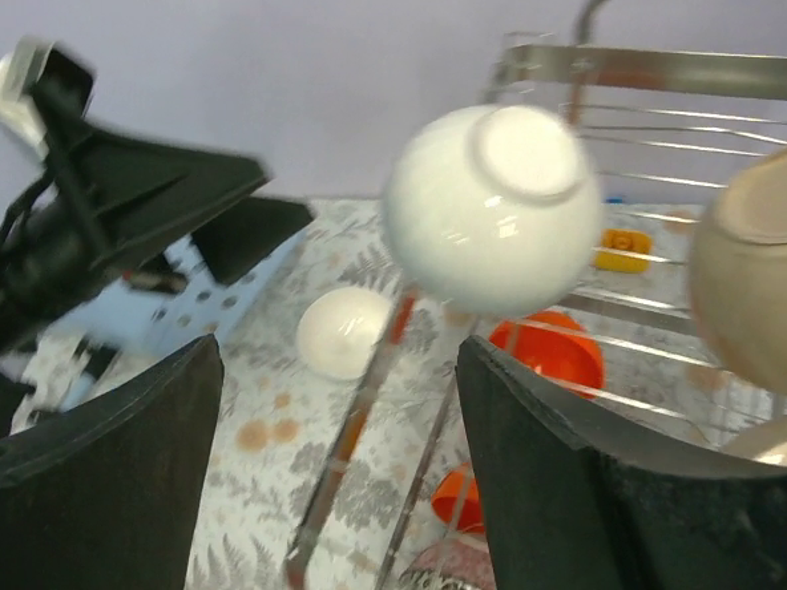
> Left or right of the gripper: the white bowl near (493, 207)?
Right
> How far away along the pointing direction is the white bowl near (493, 207) from the gripper fingertips?
110 millimetres
